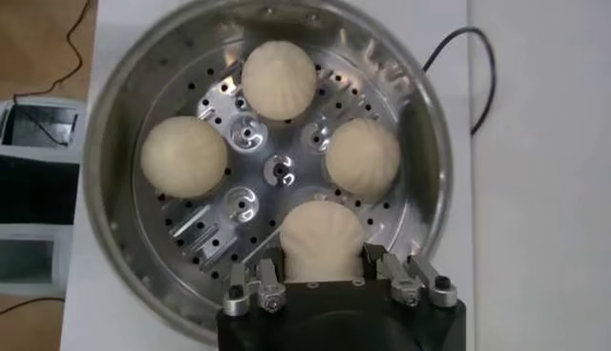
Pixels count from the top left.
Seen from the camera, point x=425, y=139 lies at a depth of 29 cm.
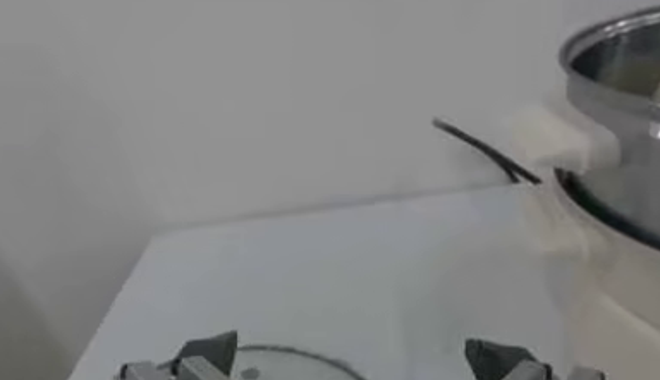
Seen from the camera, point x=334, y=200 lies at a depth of 70 cm.
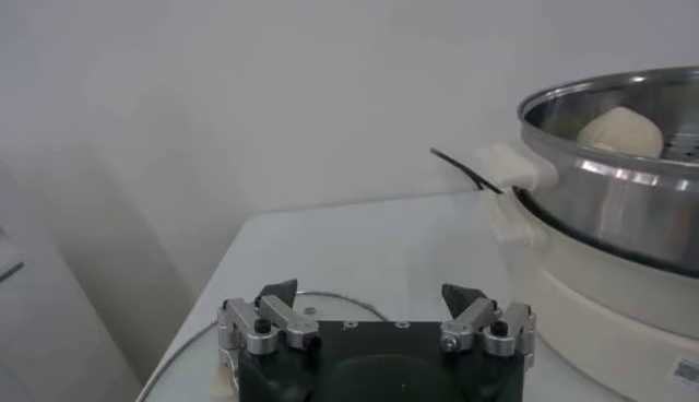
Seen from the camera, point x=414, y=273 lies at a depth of 49 cm.
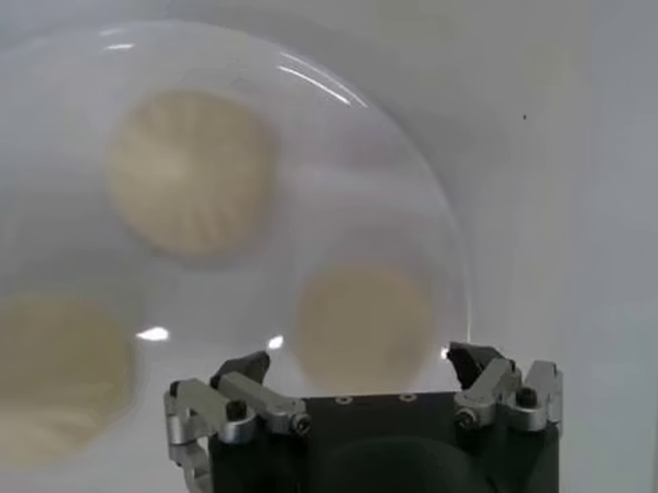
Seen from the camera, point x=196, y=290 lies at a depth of 24 cm.
